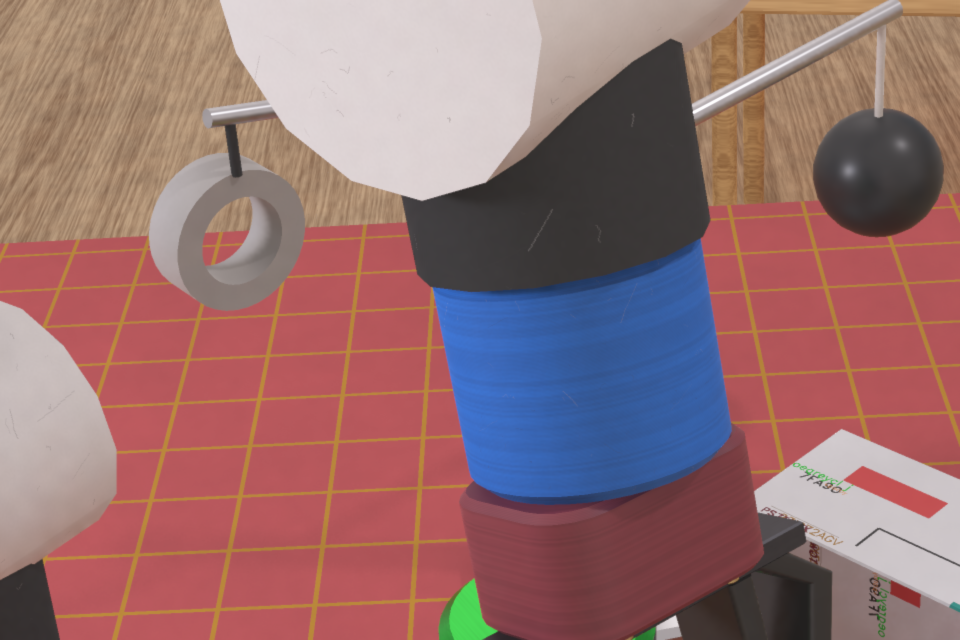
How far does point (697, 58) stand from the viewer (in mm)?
3175

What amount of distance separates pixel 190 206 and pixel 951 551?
30.8 cm

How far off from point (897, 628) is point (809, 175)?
209.6cm

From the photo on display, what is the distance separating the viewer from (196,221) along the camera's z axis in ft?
2.224

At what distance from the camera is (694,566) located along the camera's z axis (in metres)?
0.448

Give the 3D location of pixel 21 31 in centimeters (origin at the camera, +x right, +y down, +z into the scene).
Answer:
(-78.4, -49.3, 346.6)

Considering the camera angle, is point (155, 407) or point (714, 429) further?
point (155, 407)

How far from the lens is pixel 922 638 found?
742 mm

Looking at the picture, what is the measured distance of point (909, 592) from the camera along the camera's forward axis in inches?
29.02

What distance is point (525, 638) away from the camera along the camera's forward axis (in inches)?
17.51

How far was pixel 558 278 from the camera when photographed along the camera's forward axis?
0.414 m

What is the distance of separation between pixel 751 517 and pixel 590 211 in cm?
9.2

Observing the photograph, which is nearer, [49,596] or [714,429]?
[714,429]

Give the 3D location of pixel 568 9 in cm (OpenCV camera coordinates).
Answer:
(1.7, -5.8, 37.9)

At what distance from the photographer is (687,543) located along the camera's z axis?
446mm

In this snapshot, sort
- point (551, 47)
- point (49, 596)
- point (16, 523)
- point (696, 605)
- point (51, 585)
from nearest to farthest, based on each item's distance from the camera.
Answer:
1. point (551, 47)
2. point (696, 605)
3. point (16, 523)
4. point (49, 596)
5. point (51, 585)

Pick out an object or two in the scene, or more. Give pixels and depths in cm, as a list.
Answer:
- ball [878,172]: 86.5 cm

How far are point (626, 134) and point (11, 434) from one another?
273 mm
